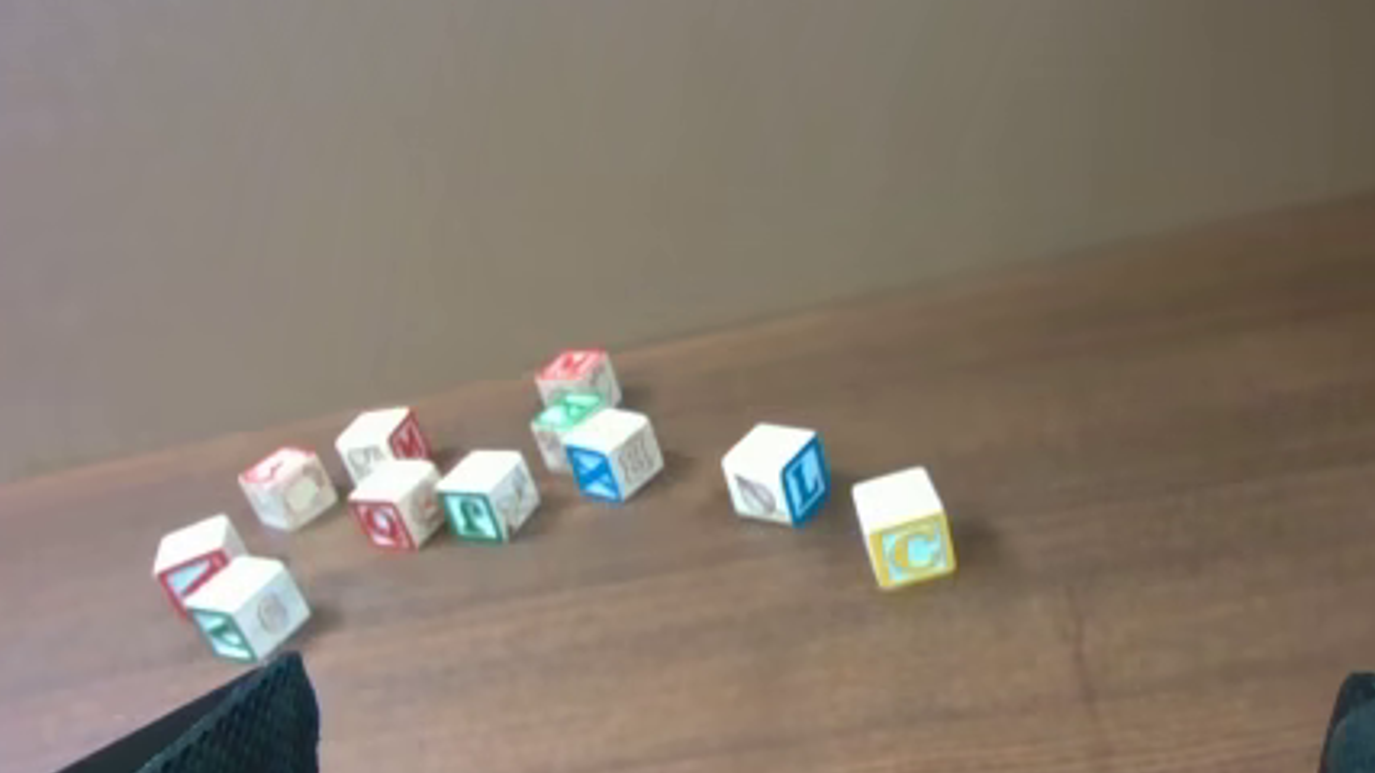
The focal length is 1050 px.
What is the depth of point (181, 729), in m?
0.077
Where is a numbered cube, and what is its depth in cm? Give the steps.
Position in the image: (900, 504)
Edges: (889, 474), (921, 582)
Apparent span = sqrt((921 - 889)^2 + (582 - 474)^2) = 113 px
Actual span: about 4.2 cm
Depth = focal length * actual span / apparent span = 1050 * 4.2 / 113 = 39.0 cm
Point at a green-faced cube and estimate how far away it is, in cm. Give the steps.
Position in the image: (491, 487)
Edges: (442, 496), (536, 496)
Apparent span = 536 - 442 = 94 px
Actual span: about 4.1 cm
Depth = focal length * actual span / apparent span = 1050 * 4.1 / 94 = 45.8 cm
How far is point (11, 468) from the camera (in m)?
0.665
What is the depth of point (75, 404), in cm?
64.8
